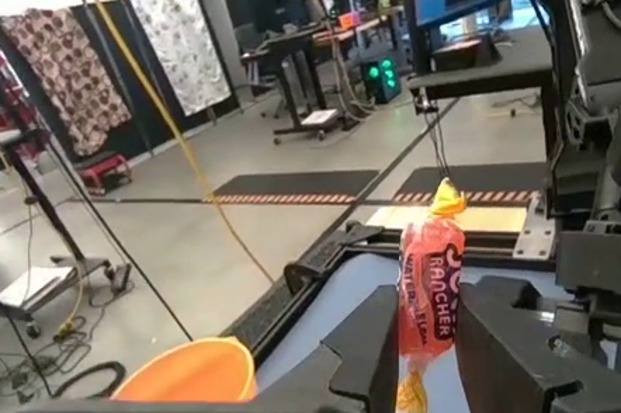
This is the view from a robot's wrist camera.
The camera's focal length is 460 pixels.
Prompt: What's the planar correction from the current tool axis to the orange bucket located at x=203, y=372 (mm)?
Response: Left: 202 millimetres, then down: 255 millimetres

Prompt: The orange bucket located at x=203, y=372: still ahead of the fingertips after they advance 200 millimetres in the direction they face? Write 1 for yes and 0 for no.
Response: 1

